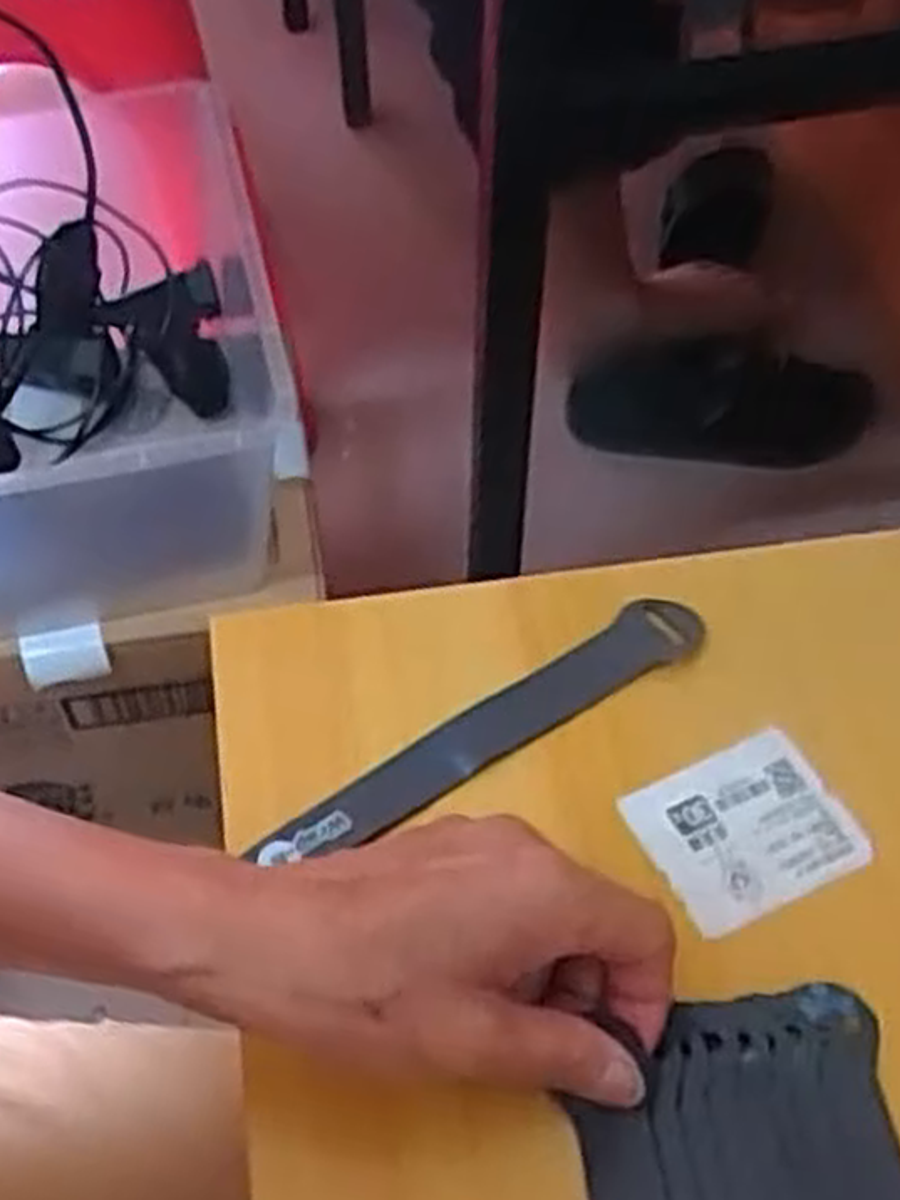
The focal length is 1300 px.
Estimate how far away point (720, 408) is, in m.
1.099
